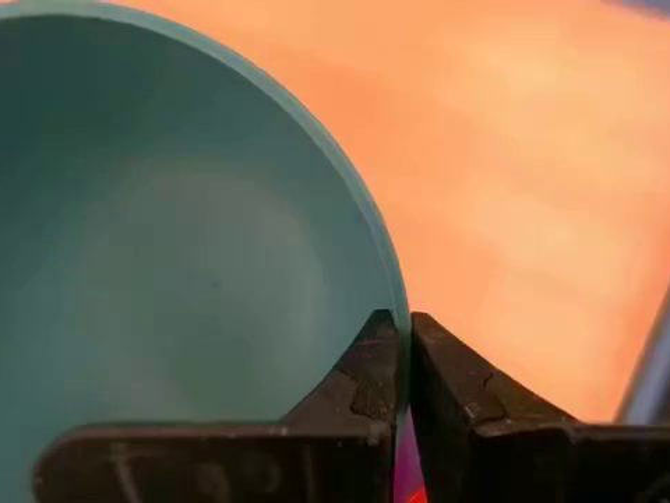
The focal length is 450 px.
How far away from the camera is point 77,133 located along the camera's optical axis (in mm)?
127

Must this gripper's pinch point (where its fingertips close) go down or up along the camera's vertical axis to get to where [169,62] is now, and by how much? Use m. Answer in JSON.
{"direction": "up", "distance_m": 0.064}

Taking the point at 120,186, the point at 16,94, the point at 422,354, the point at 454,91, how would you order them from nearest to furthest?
the point at 422,354 < the point at 16,94 < the point at 120,186 < the point at 454,91

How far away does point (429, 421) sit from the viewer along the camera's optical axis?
77 mm

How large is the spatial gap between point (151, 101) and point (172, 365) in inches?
3.20

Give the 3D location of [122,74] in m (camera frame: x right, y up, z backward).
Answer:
(-0.053, 0.044, -0.114)

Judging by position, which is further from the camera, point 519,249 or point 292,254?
point 519,249

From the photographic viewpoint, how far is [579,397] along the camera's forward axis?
19.3 cm

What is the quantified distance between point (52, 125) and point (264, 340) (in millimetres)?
84

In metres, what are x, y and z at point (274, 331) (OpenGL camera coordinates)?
(-0.019, -0.025, -0.141)

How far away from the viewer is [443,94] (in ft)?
0.737

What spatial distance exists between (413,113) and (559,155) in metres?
0.073

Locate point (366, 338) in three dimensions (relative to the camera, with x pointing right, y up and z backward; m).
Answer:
(0.006, -0.017, -0.087)

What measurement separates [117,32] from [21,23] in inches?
0.76

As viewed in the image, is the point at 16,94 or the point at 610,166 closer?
the point at 16,94

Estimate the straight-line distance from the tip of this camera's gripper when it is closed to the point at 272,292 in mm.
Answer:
47

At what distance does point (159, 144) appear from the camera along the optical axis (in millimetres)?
129

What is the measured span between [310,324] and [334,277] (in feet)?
0.059

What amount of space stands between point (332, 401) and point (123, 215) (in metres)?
0.104

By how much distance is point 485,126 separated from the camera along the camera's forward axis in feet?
0.716

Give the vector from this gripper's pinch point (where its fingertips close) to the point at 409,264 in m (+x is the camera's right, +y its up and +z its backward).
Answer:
(0.020, 0.013, -0.107)

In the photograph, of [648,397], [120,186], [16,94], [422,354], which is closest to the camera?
[422,354]

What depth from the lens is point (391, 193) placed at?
0.223m

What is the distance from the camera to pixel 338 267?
12.7 centimetres

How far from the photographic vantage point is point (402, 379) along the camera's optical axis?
0.086 m

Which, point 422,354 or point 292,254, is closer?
point 422,354

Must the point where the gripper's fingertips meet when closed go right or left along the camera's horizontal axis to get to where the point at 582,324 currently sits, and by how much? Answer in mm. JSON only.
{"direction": "right", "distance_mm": 96}
